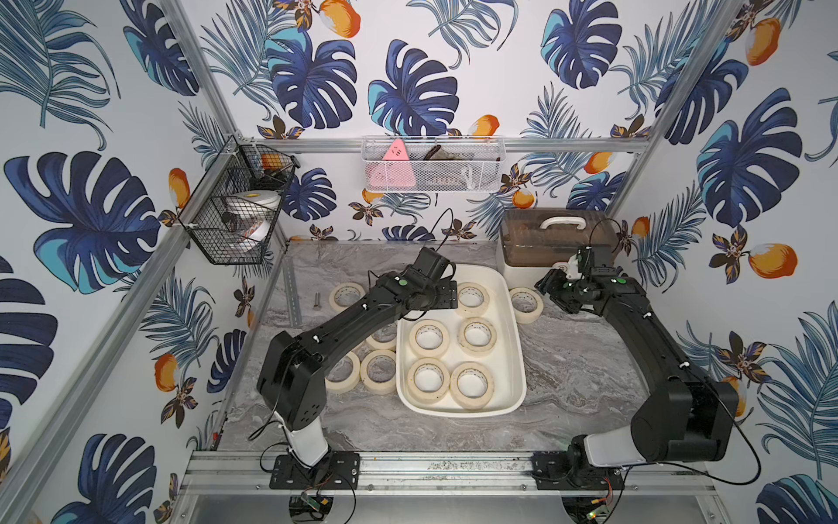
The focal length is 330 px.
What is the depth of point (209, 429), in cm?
85.7
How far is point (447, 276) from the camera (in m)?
0.697
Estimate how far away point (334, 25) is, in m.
0.739
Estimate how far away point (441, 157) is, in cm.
94.4
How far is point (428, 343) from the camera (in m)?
0.960
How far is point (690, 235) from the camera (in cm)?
82.0
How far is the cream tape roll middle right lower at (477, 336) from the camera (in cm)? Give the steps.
Actual span ≈ 11.1 cm
Opposite edges: (463, 323), (491, 350)
Apparent span = √((491 − 463)² + (350 − 323)²) = 39 px
Distance = focal length × actual span / apparent span = 330 × 11.1 / 39 = 93.9 cm
